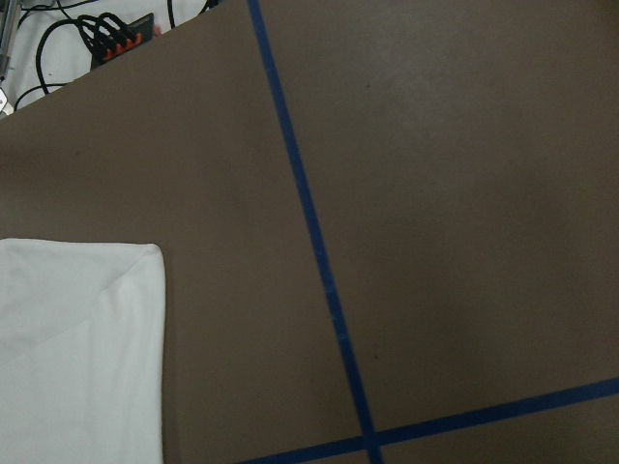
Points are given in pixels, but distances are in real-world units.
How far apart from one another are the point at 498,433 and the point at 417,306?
0.332ft

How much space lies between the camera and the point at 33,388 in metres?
0.432

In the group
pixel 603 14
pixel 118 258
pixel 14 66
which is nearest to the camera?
pixel 603 14

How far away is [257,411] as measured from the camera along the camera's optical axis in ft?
1.195

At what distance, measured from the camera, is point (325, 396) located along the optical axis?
0.349 meters

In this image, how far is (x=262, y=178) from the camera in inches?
15.26

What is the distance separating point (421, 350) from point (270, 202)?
170mm

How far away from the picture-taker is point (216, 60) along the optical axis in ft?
1.365

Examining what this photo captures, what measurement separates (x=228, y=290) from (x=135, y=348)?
0.105 metres

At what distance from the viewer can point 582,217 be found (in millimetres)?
310

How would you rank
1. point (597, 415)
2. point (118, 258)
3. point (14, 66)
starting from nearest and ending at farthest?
point (597, 415), point (118, 258), point (14, 66)

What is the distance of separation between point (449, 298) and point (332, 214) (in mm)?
111

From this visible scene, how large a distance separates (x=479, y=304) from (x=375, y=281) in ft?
0.251

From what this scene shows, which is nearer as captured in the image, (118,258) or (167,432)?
(167,432)

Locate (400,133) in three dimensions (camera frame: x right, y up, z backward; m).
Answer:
(0.072, 0.077, -0.355)

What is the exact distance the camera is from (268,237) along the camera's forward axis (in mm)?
379

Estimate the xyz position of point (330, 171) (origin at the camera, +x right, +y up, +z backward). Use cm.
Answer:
(1.6, 4.9, -37.0)

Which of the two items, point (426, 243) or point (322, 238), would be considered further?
point (322, 238)

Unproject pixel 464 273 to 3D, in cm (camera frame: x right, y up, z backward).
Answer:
(11.3, -3.1, -32.9)

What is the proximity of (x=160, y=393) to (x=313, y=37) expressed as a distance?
33.9cm

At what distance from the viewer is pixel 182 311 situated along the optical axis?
0.396 meters

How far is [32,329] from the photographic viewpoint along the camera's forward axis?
0.442m
